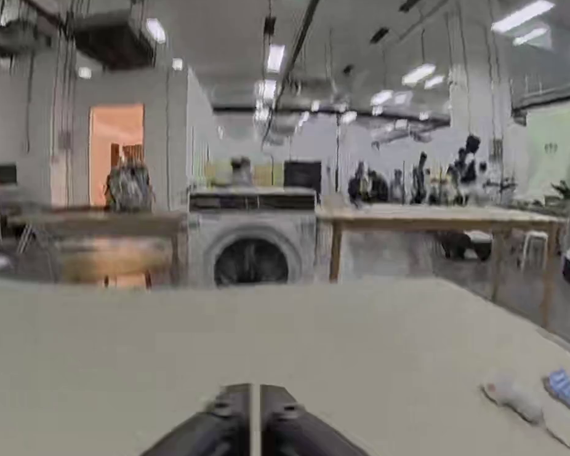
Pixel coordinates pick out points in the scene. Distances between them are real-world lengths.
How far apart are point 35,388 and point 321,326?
0.609 meters

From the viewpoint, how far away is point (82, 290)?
95.9cm

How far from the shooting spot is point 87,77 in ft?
18.976

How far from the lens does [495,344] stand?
656 mm

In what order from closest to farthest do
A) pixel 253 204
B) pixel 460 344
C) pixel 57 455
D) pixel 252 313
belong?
pixel 57 455 < pixel 460 344 < pixel 252 313 < pixel 253 204

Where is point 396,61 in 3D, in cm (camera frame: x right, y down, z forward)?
(291.4, -425.1, 812.9)

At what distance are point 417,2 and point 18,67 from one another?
852.7cm

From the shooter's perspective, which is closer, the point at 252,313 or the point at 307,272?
the point at 252,313

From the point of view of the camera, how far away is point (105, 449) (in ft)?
1.145

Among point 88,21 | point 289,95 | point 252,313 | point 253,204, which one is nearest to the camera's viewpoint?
point 252,313

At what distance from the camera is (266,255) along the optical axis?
5.438 ft

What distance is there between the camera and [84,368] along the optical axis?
20.87 inches

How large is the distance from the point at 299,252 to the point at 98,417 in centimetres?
127.4

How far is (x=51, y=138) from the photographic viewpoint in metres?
5.164

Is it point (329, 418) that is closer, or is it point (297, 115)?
point (329, 418)

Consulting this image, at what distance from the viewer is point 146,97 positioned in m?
6.034

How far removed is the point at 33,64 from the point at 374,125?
760.5cm

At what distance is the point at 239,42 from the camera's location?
793.1cm

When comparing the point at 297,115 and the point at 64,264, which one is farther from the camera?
the point at 297,115

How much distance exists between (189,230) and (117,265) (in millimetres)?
589

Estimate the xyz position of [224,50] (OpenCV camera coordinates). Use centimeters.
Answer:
(-145.3, -448.5, 799.8)

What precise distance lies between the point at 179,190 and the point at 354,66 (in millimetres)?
5472

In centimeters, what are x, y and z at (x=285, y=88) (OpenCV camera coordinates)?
(6.3, -347.4, 828.9)
